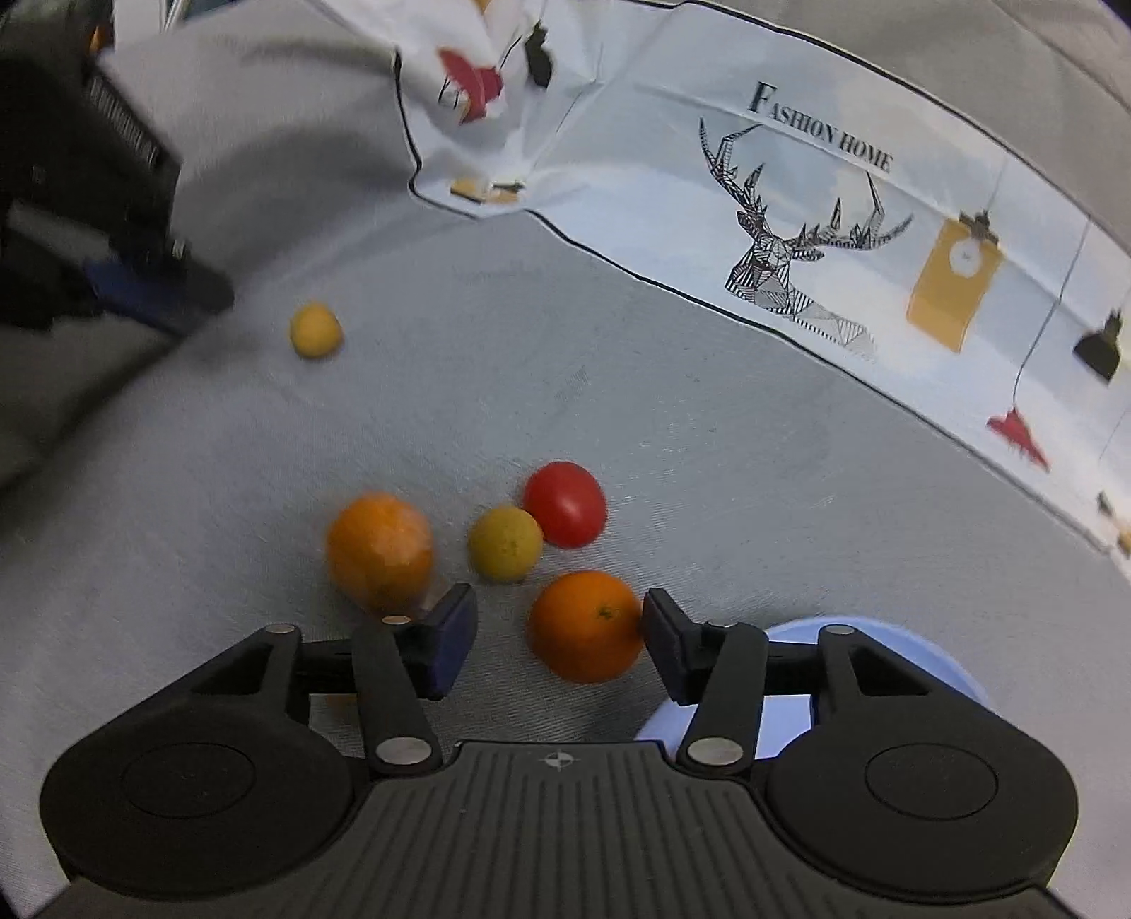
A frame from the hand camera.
To make the small yellow fruit at pixel (x=315, y=330)'s bounding box enclose the small yellow-green fruit at pixel (x=505, y=542) as well, do you extend it on the right or left side?
Answer: right
Which side of the photo, bottom or top, should a crop start from so that the small yellow fruit at pixel (x=315, y=330) disappears before the red tomato at pixel (x=567, y=503)?
Answer: top
Which direction, left or right, would a camera pan that heads away from the white printed fabric at pixel (x=813, y=213)?
Answer: left
